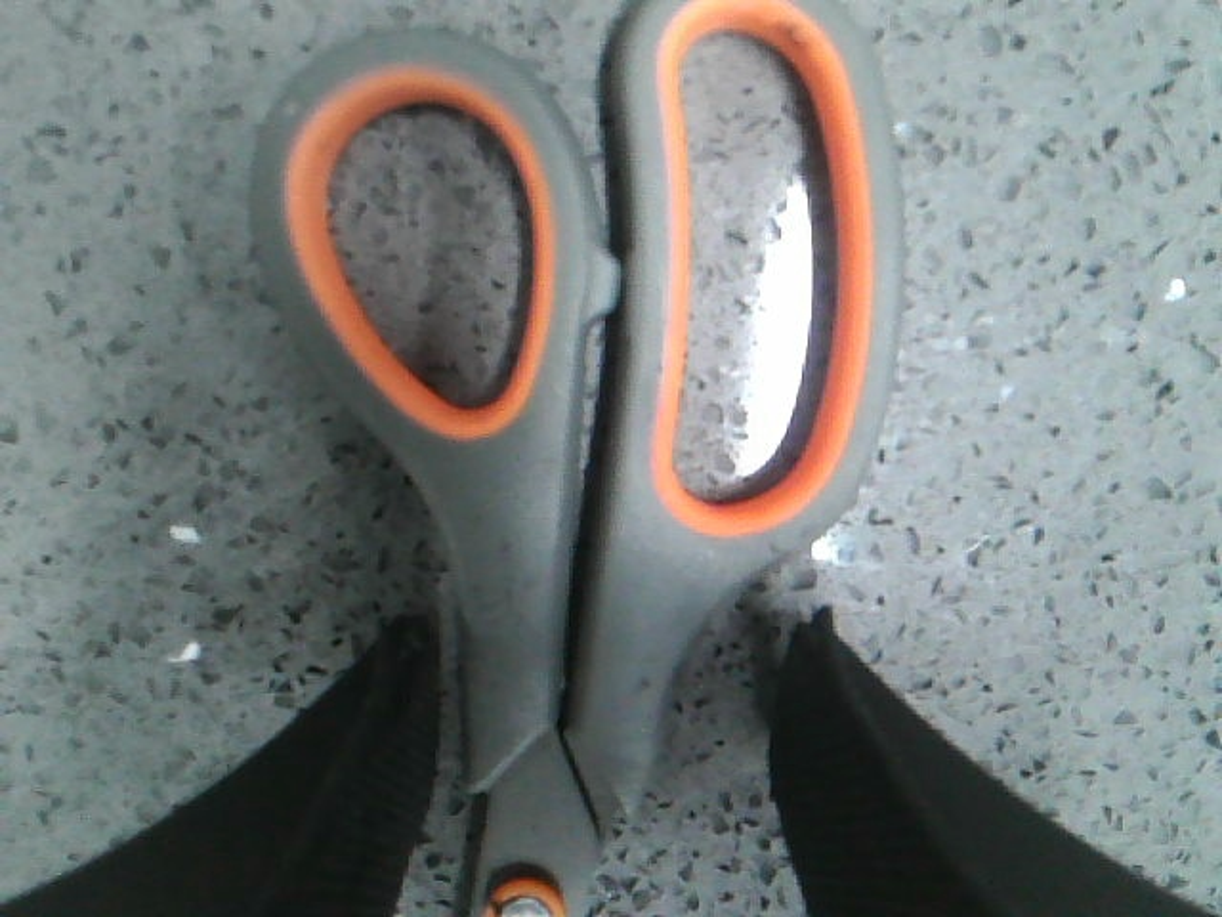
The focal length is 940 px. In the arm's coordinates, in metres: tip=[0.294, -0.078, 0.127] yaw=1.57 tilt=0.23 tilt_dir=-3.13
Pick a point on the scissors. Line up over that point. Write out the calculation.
Scissors: pixel (562, 725)
Spot straight below the gripper: (609, 680)
Offset right in the image ~ -0.006 m
Offset up in the image ~ -0.007 m
Image right, in the arm's axes = (cos(yaw), sin(yaw)) = (cos(1.57), sin(1.57)) = (0.001, 1.000)
Image up, in the arm's axes = (-sin(yaw), cos(yaw)) = (-1.000, 0.001)
Move = offset right * image right + offset up * image up = -0.006 * (0.001, 1.000) + (-0.007) * (-1.000, 0.001) = (0.007, -0.006) m
Target = tip + move = (0.294, -0.078) + (0.007, -0.006) = (0.301, -0.084) m
Length of the move = sqrt(0.007**2 + (-0.006)**2) = 0.009 m
Lined up to begin with (within 0.02 m)? 0.009 < 0.02, so yes
